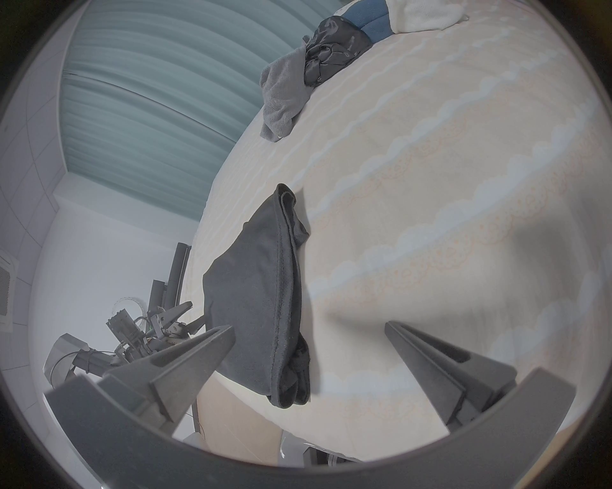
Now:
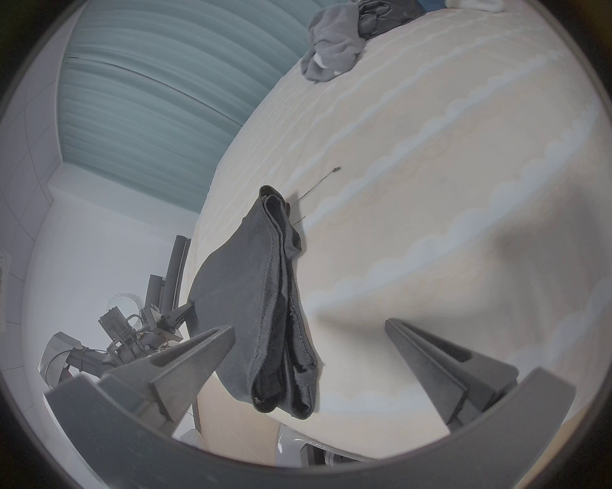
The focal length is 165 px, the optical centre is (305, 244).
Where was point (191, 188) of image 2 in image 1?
[190, 198]
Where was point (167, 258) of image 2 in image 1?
[169, 264]
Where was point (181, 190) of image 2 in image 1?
[181, 200]
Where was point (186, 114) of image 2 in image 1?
[183, 132]
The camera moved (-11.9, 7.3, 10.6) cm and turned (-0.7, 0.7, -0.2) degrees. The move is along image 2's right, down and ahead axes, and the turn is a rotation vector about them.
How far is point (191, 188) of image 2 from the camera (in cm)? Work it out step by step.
In image 1: (190, 198)
Lens distortion: too large to triangulate
Estimated depth ≈ 183.6 cm
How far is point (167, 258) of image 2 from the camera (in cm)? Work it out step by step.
In image 1: (169, 264)
Lens distortion: too large to triangulate
Estimated depth ≈ 191.8 cm
